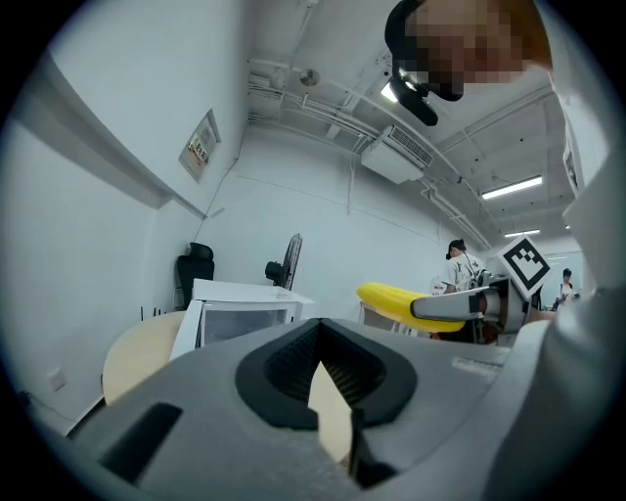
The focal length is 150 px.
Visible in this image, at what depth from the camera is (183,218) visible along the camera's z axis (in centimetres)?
103.7

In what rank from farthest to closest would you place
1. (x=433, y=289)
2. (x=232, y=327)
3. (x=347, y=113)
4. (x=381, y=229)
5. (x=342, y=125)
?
(x=433, y=289) → (x=381, y=229) → (x=342, y=125) → (x=347, y=113) → (x=232, y=327)

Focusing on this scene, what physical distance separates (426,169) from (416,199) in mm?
732

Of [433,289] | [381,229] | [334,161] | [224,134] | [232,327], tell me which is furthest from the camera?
[433,289]

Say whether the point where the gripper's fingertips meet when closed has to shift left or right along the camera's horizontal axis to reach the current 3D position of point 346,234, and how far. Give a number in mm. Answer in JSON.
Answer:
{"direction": "right", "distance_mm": 438}

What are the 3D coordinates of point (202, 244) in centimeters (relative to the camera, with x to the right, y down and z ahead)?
(-127.6, -3.4, 141.9)

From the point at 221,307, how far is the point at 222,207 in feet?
5.25

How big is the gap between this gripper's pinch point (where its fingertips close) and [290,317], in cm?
48.6

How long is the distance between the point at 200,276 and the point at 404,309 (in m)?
1.70

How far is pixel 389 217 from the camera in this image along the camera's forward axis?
96.88 inches

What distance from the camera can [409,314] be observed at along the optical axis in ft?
0.51

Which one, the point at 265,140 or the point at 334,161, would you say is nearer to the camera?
the point at 265,140

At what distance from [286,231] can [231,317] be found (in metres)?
1.35

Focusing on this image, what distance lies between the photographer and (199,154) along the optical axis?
96.5cm

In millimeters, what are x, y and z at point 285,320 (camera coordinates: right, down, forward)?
(-121, 284, 529)

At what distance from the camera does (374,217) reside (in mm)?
2336

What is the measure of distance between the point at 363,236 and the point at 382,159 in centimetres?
122.7

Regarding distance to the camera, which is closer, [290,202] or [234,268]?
[234,268]

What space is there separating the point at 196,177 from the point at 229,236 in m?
0.76

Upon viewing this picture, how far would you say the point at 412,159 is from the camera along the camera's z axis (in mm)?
1824

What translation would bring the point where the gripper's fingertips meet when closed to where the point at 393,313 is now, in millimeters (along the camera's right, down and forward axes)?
(95, 35, 63)

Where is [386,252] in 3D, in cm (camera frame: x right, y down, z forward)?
(120.2, 9.9, 237.7)

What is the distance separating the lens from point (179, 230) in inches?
39.94

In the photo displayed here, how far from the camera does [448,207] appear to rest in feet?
8.30

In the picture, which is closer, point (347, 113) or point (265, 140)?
point (347, 113)

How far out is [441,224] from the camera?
313.5 centimetres

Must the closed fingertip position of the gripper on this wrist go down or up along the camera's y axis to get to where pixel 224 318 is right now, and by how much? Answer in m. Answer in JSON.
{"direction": "down", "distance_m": 0.281}
